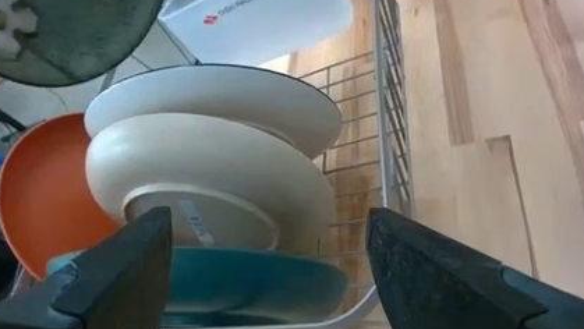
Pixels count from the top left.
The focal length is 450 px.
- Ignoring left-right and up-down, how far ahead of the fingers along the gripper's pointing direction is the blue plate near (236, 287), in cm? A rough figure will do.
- 9 centimeters from the fingertips.
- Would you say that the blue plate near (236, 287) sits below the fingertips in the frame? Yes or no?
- Yes.
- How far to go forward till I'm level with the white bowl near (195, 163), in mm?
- The white bowl near (195, 163) is 165 millimeters ahead.
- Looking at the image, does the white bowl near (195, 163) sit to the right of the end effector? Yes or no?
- No.
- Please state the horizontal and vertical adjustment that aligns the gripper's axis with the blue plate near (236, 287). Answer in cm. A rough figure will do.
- Move the gripper 1 centimeter left and 9 centimeters down.
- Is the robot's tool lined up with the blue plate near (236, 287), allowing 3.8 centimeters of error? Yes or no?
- No.
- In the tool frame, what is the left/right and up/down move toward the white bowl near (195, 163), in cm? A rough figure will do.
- Go 3 centimeters left and 5 centimeters down.
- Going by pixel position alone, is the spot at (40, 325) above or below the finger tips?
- The spot at (40, 325) appears below the finger tips in the frame.
